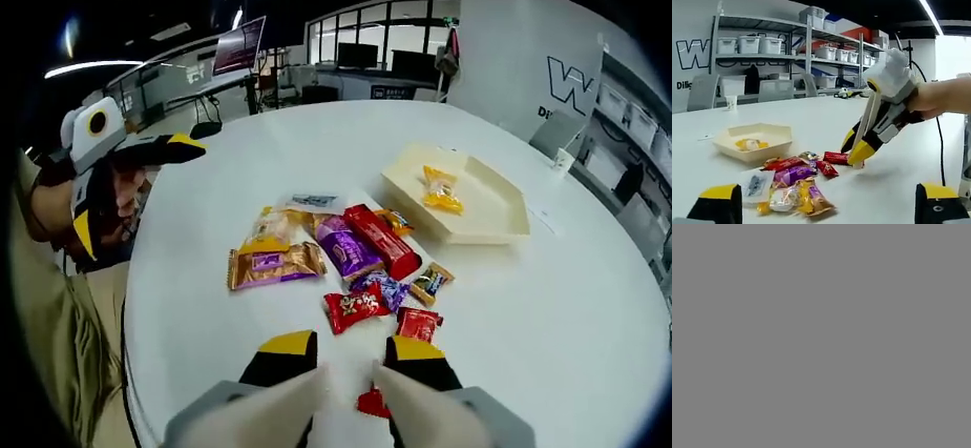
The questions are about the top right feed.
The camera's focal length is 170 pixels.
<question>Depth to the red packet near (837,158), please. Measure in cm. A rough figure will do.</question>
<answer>Maybe 33 cm.</answer>
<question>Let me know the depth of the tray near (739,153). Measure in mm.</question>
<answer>Close to 296 mm.</answer>
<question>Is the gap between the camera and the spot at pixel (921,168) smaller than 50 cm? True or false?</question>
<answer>true</answer>
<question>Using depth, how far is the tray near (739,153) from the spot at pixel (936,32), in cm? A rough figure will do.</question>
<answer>About 566 cm apart.</answer>
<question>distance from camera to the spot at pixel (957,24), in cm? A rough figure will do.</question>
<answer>Looks like 310 cm.</answer>
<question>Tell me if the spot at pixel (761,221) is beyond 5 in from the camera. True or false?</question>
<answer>true</answer>
